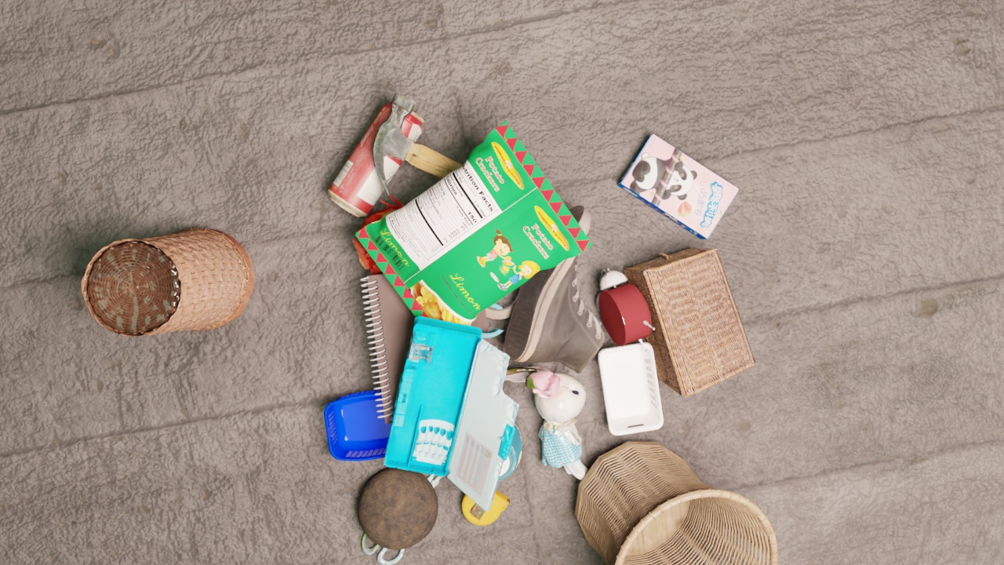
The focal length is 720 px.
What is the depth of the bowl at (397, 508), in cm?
106.0
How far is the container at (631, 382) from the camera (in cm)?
106.8
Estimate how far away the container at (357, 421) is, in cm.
106.2
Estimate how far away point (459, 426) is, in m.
0.93
